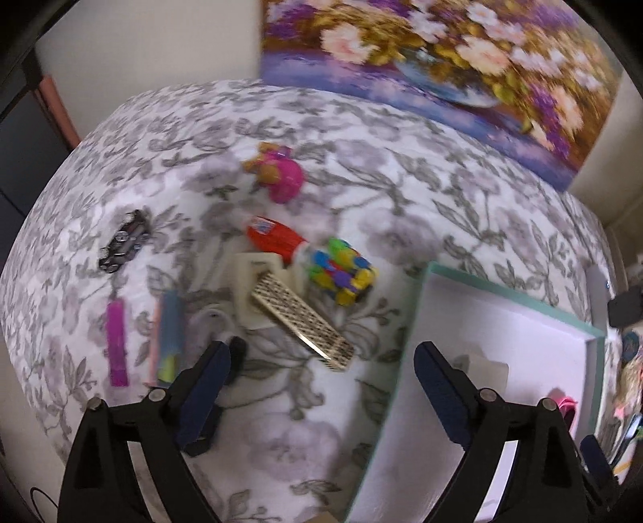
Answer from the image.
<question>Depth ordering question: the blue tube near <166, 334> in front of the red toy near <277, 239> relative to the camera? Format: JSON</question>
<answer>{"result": true}</answer>
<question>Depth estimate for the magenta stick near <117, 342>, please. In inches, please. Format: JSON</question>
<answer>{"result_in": 6.3}</answer>
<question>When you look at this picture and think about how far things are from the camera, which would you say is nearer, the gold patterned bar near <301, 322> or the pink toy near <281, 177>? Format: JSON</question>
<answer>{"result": "gold patterned bar"}</answer>
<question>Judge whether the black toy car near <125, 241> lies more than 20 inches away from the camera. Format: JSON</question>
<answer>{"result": false}</answer>
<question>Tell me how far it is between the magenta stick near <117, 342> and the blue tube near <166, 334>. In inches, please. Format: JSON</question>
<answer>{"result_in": 3.6}</answer>
